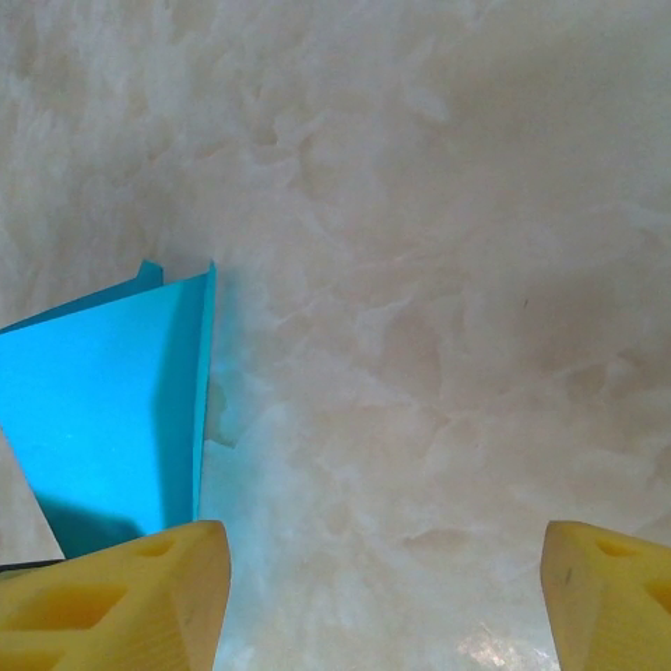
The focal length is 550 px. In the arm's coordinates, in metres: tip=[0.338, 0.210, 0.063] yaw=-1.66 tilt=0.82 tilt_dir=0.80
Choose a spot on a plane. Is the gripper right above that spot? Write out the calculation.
Plane: pixel (104, 406)
Spot straight below the gripper: (524, 490)
Offset right in the picture ≈ -0.140 m
Offset up in the picture ≈ 0.016 m
Picture right, in the arm's axes = (cos(yaw), sin(yaw)) = (cos(-1.66), sin(-1.66)) = (-0.089, -0.996)
Picture up, in the arm's axes = (-sin(yaw), cos(yaw)) = (0.996, -0.089)
Move = offset right × picture right + offset up × picture up = -0.140 × (-0.089, -0.996) + 0.016 × (0.996, -0.089) = (0.028, 0.138) m
Target = tip + move = (0.338, 0.210) + (0.028, 0.138) = (0.366, 0.348) m
Distance to move = √(0.028² + 0.138²) = 0.141 m
Lined up (within 0.02 m)? 0.141 ≥ 0.02, so no
